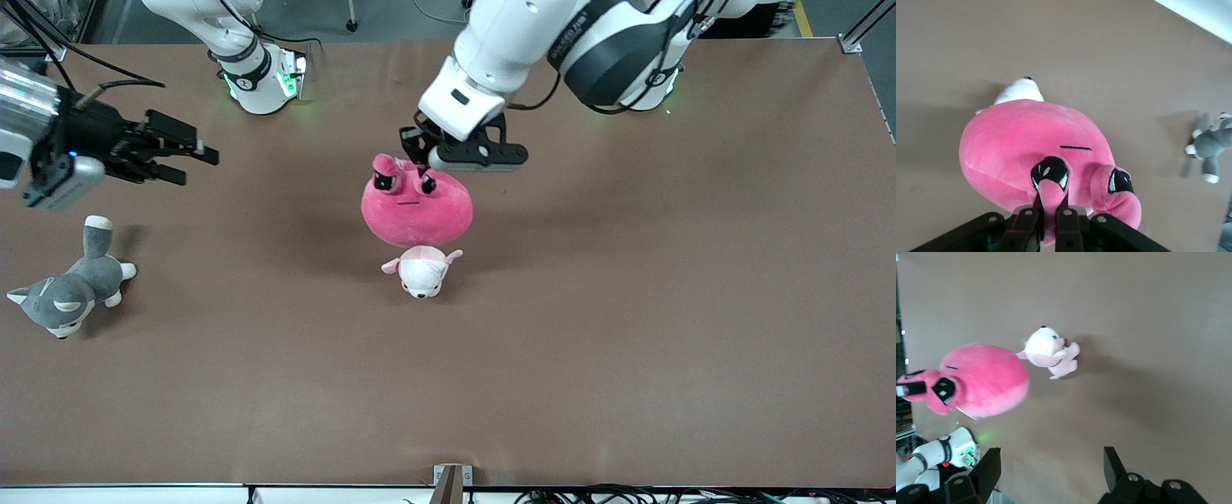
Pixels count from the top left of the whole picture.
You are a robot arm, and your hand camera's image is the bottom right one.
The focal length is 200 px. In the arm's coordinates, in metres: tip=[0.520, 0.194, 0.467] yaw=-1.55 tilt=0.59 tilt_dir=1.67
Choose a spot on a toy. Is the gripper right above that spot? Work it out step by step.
Toy: at (985, 381)
Going straight down, the gripper lands at: (1154, 376)
Gap right in the picture ≈ -0.202 m
Gap up in the picture ≈ 0.028 m (as if seen from straight overhead; perspective puts the point's pixel below the landing spot)
Picture right, in the arm's axes = (cos(yaw), sin(yaw)) = (cos(-1.55), sin(-1.55)) = (0.021, -1.000)
Picture up, in the arm's axes = (-sin(yaw), cos(yaw)) = (1.000, 0.021)
Move = gap right × picture right + gap up × picture up = -0.202 × (0.021, -1.000) + 0.028 × (1.000, 0.021) = (0.024, 0.203) m
New position = tip + move = (0.520, 0.194) + (0.024, 0.203) = (0.544, 0.397) m
Length of the move = √(0.024² + 0.203²) = 0.204 m
Lined up (within 0.02 m)? 0.204 ≥ 0.02, so no
